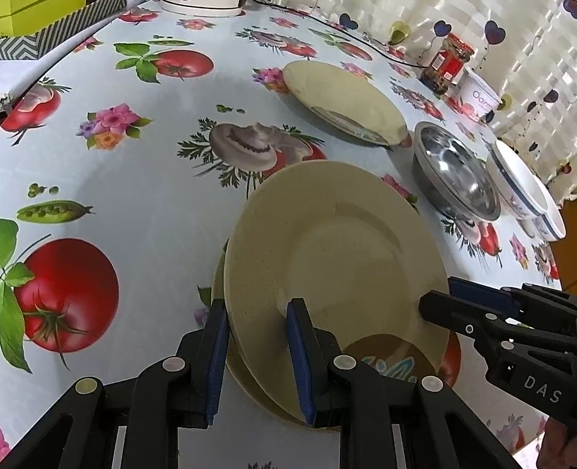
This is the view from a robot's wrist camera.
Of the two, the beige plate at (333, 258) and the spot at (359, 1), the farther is the spot at (359, 1).
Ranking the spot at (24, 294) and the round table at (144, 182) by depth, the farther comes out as the round table at (144, 182).
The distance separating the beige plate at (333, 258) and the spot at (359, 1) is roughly 60.1 cm.
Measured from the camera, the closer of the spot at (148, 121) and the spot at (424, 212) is the spot at (148, 121).
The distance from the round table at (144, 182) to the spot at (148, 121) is 6.4 cm.
